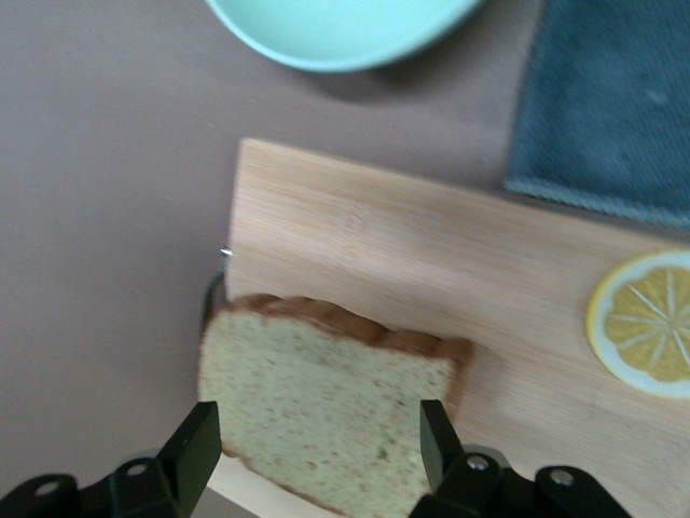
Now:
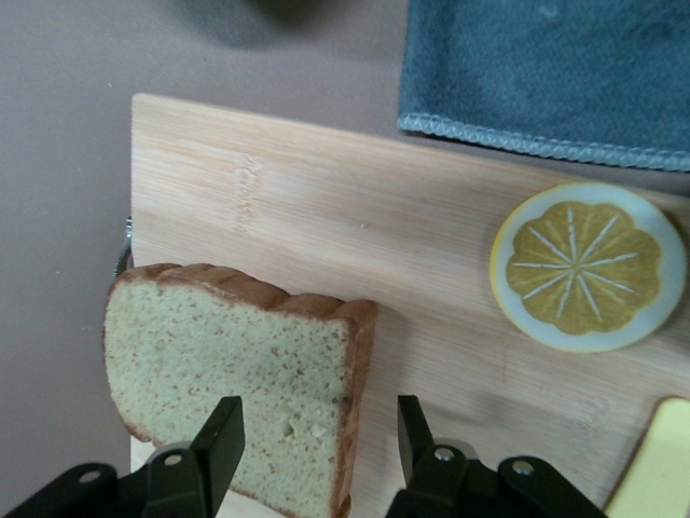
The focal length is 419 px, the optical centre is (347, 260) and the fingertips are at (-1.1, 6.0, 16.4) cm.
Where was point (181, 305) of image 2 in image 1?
[285, 337]
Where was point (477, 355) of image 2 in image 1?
[567, 393]
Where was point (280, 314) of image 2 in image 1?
[387, 350]
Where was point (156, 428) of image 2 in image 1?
[246, 446]
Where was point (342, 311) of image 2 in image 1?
[447, 351]
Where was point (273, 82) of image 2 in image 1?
[380, 135]
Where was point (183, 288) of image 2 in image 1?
[289, 321]
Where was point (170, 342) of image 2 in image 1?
[270, 369]
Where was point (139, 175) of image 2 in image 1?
[241, 212]
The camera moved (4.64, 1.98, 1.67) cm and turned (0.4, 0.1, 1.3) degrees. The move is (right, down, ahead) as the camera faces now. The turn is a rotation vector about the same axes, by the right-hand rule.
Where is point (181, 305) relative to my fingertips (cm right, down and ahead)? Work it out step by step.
In image 1: (285, 337)
Lens distortion: small
With the camera's turn undone = (285, 337) rotated by (-0.4, -0.1, -1.3) degrees = (286, 341)
Parallax in x = 286 - 181 = 105 px
Pixels from centre = 286 - 347 = -61 px
Depth = (focal length * move right - pixels from centre * move ahead) / parallax = (419 * 4.64 - (-61) * 1.67) / 105 = (1944.16 - (-101.87)) / 105 = 2046.03 / 105 = 19.5 cm
Right of the camera = (x - centre x) * depth / focal length = (181 - 347) * 19.5 / 419 = -7.7 cm
Down from the camera = (y - centre y) * depth / focal length = (305 - 260) * 19.5 / 419 = 2.1 cm
Offset = (right, down, depth) - fingertips = (-7.7, 2.1, 19.5) - (-1.1, 6.0, 16.4) = (-6.6, -3.9, 3.1) cm
Would closing now pinch that exact spot? no
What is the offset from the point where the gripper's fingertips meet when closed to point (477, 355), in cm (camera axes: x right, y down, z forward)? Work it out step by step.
In image 1: (567, 393)
Lens distortion: small
With the camera's turn undone = (567, 393) rotated by (-0.4, -0.1, -1.3) degrees = (570, 391)
Parallax in x = 570 - 477 = 93 px
Pixels from centre = 570 - 347 = 223 px
Depth = (focal length * move right - pixels from centre * move ahead) / parallax = (419 * 4.64 - 223 * 1.67) / 93 = (1944.16 - 372.41) / 93 = 1571.75 / 93 = 16.9 cm
Right of the camera = (x - centre x) * depth / focal length = (477 - 347) * 16.9 / 419 = 5.2 cm
Down from the camera = (y - centre y) * depth / focal length = (355 - 260) * 16.9 / 419 = 3.8 cm
Offset = (right, down, depth) - fingertips = (5.2, 3.8, 16.9) - (-1.1, 6.0, 16.4) = (6.3, -2.2, 0.5) cm
Would closing now pinch that exact spot? no
